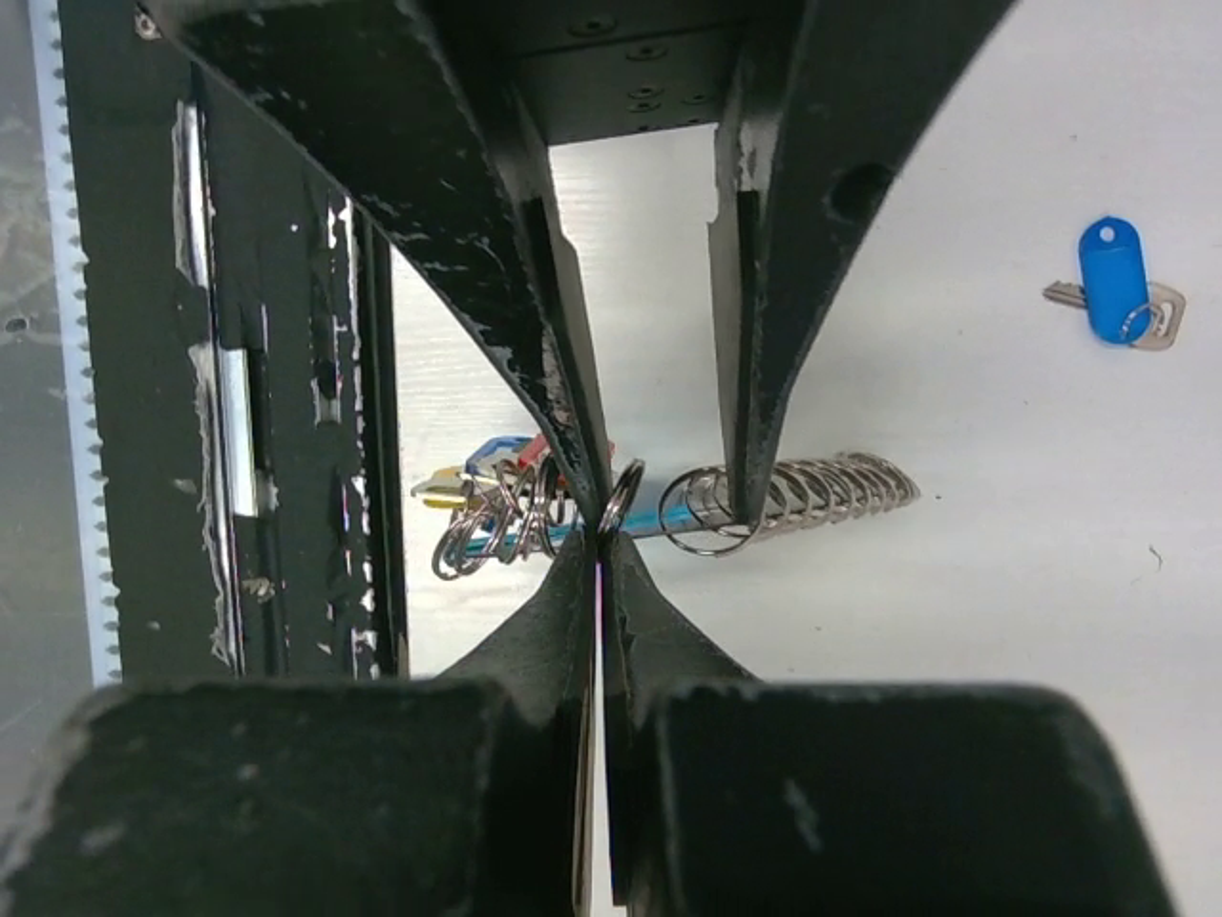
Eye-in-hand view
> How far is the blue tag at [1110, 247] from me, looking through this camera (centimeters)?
28.3 cm
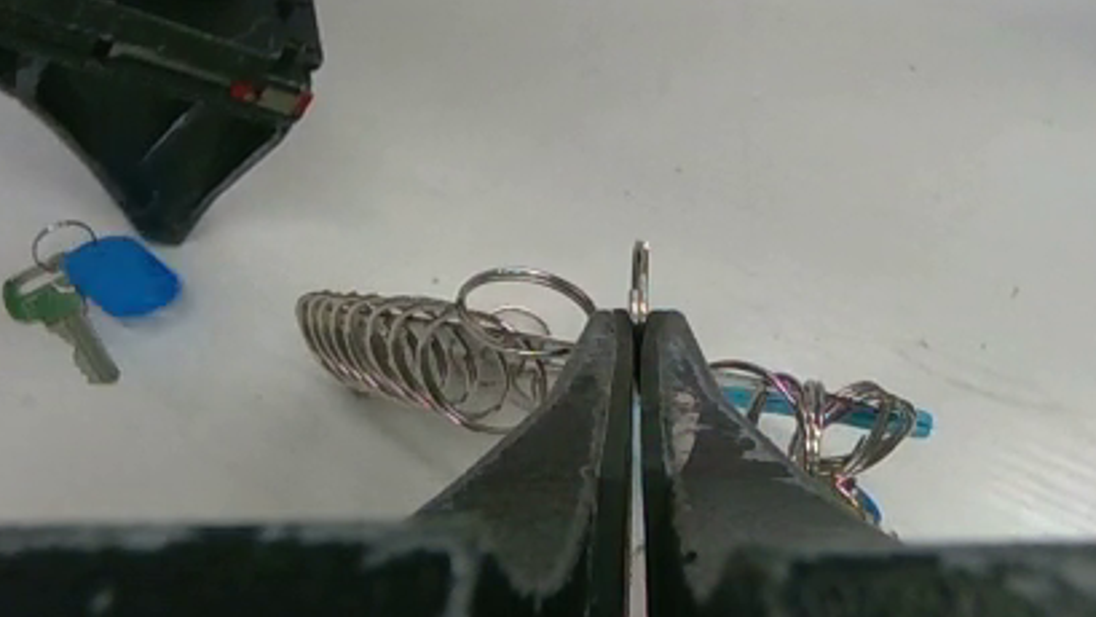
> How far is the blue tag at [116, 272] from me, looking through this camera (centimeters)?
29.6 cm
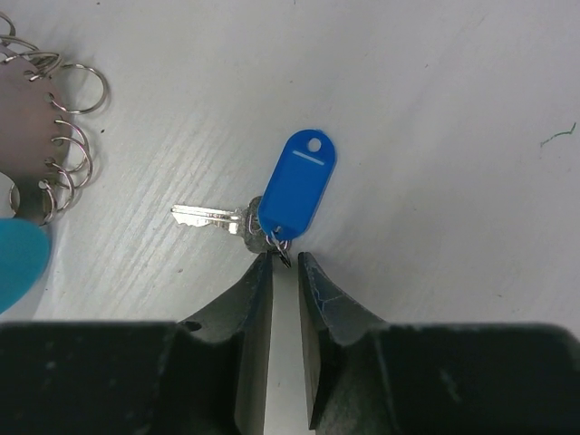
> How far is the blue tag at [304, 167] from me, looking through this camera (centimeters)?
14.9 cm
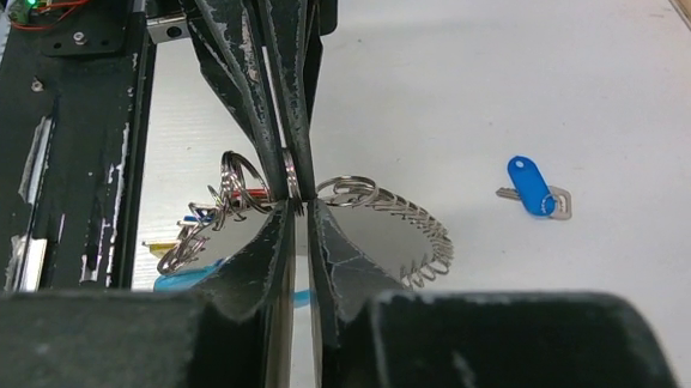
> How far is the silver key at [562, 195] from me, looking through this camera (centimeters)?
33.6 cm
